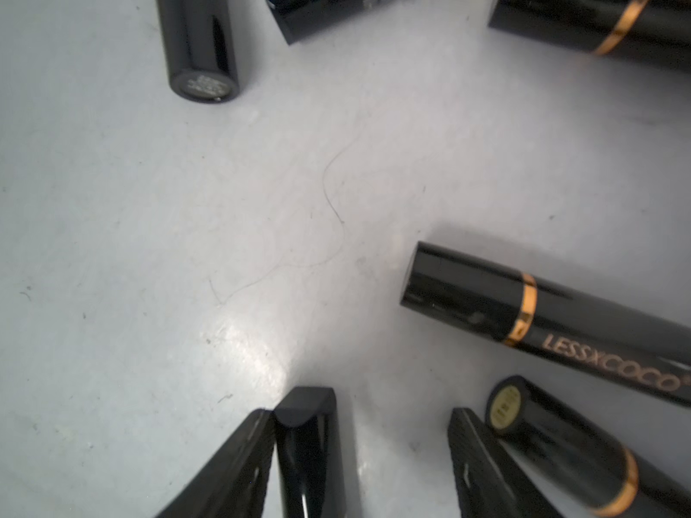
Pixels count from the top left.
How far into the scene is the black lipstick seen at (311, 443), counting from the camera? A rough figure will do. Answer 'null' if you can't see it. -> About 8 cm.
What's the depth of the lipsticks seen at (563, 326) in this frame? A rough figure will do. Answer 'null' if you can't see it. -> About 7 cm.
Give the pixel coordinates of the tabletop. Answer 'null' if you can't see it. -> (138, 225)
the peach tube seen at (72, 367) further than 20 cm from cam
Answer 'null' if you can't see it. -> null
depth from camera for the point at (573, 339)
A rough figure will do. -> About 7 cm.
